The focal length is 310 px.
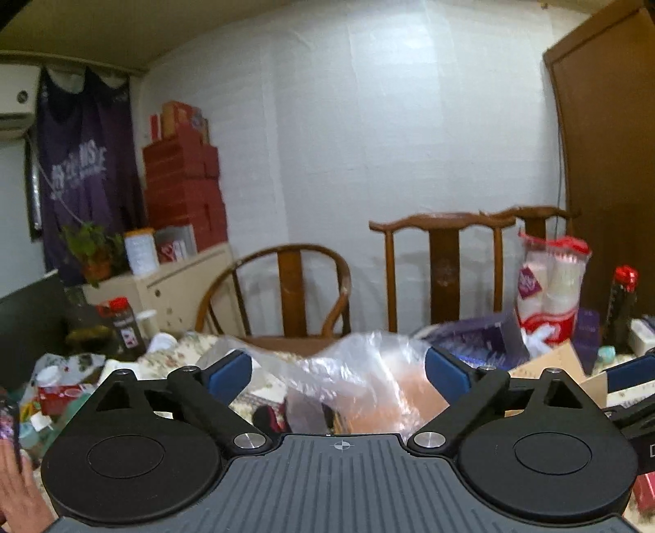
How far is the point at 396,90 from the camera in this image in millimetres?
1154

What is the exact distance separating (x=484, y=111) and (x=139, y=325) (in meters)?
1.585

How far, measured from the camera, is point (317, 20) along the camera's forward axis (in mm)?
1109

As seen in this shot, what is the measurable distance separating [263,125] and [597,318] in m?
1.526

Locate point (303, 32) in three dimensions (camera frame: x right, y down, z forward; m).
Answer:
(-0.177, -1.210, 1.146)

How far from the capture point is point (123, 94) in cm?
120.9

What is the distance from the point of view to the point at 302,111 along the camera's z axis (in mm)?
1284

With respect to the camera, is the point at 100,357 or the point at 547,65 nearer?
the point at 100,357

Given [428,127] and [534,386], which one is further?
[428,127]

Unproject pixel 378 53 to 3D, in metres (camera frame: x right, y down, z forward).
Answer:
(0.176, -1.021, 1.111)

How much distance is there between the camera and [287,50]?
1195 mm

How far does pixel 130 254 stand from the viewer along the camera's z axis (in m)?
0.967

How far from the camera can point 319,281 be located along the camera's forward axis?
1468 millimetres

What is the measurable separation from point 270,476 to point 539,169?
1598 millimetres

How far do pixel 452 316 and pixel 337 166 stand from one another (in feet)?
2.700

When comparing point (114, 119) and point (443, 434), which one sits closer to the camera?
point (443, 434)

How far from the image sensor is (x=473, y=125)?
1156 mm

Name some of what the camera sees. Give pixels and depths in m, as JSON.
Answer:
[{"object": "red-capped dark jar", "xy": [124, 328], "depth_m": 0.613}]
